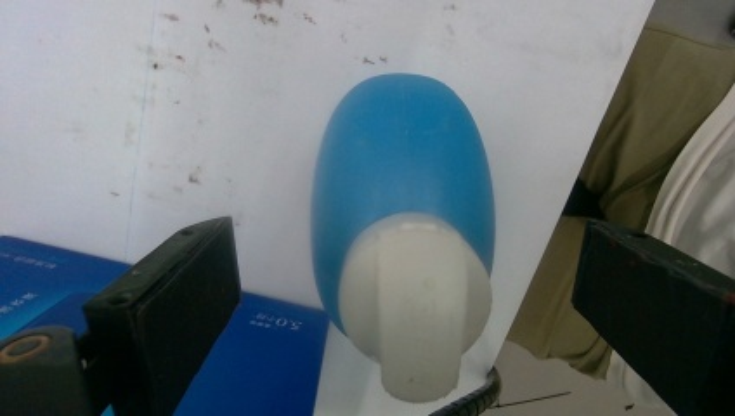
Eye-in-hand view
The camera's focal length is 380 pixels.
**Which object has the greater depth, the bottle near 403,227 or the spot at pixel 80,65?
Options: the spot at pixel 80,65 | the bottle near 403,227**
the spot at pixel 80,65

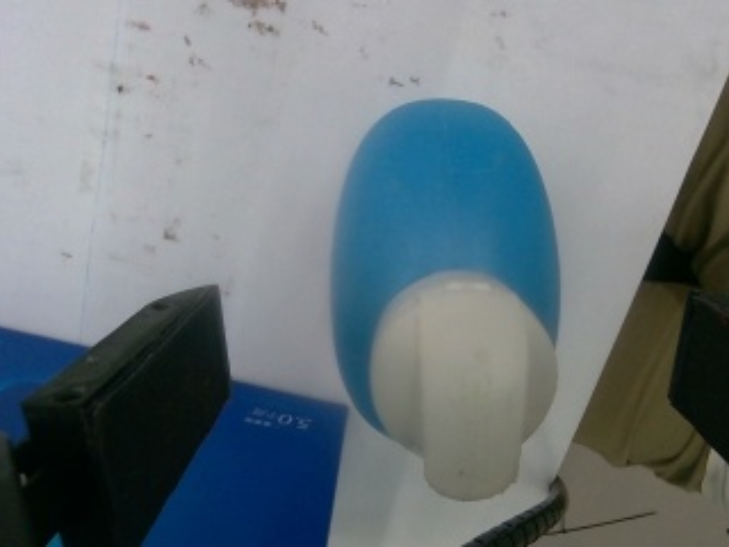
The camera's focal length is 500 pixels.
**Which object has the greater depth, the bottle near 445,215 or the box near 258,454?
Options: the bottle | the box**
the box

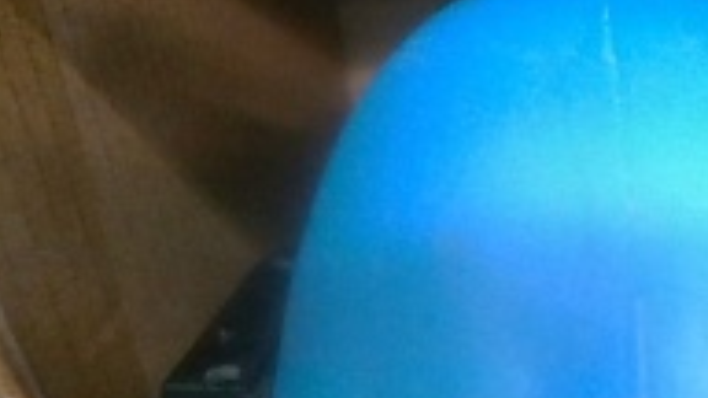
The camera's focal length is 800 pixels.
**Which object has the greater depth, the spot at pixel 370,31 or the spot at pixel 200,281?
Options: the spot at pixel 370,31 | the spot at pixel 200,281**
the spot at pixel 370,31

